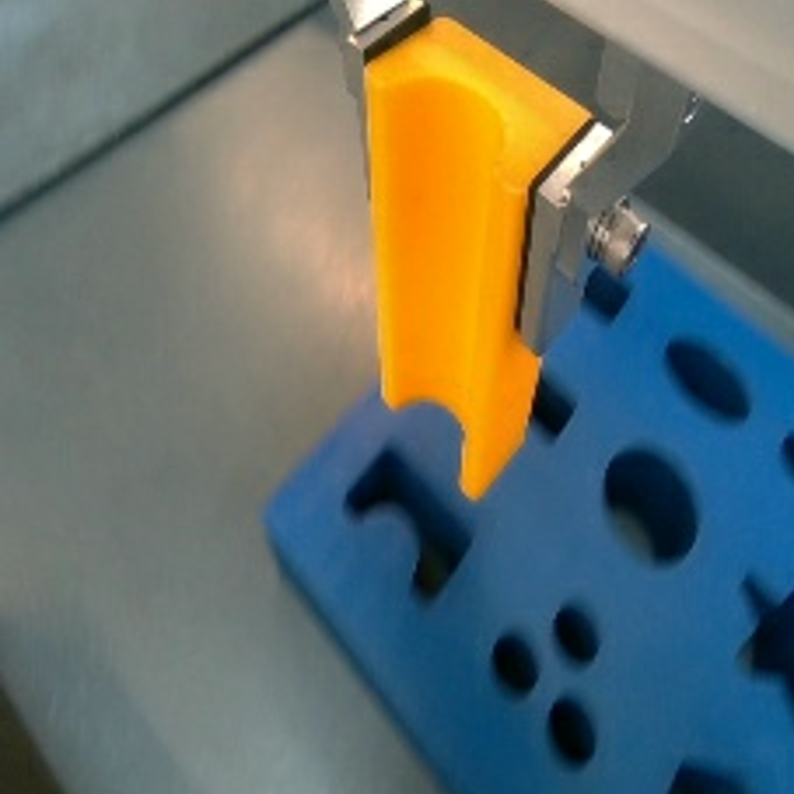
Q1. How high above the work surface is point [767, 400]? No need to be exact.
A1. roughly 5 centimeters

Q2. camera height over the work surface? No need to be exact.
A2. roughly 27 centimeters

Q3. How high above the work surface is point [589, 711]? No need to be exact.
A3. roughly 5 centimeters

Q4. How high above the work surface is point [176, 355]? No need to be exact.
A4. roughly 0 centimeters

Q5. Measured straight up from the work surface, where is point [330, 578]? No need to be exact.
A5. roughly 5 centimeters

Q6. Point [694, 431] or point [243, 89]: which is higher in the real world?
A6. point [694, 431]

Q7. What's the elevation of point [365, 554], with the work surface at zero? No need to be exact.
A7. roughly 5 centimeters

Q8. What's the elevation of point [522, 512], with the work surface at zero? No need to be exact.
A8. roughly 5 centimeters

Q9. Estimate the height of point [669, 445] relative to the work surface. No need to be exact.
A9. roughly 5 centimeters

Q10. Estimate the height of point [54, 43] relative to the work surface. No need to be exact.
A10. roughly 4 centimeters

